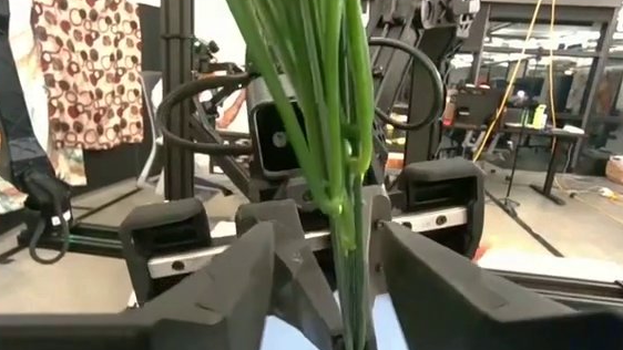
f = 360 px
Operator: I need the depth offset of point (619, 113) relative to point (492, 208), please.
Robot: Looks like 58 cm.
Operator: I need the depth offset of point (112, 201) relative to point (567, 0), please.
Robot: Looks like -110 cm.
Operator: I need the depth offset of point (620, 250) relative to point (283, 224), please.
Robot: Looks like 249 cm.
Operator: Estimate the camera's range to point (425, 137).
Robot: The depth is 48 cm.
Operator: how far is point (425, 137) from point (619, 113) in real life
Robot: Roughly 483 cm.
